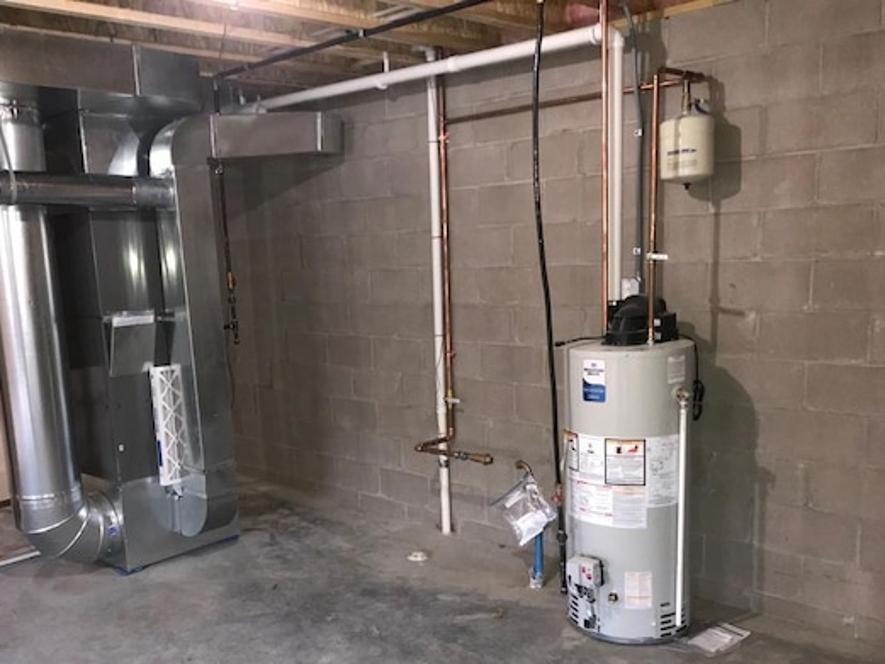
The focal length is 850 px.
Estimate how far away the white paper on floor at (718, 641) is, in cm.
289.5
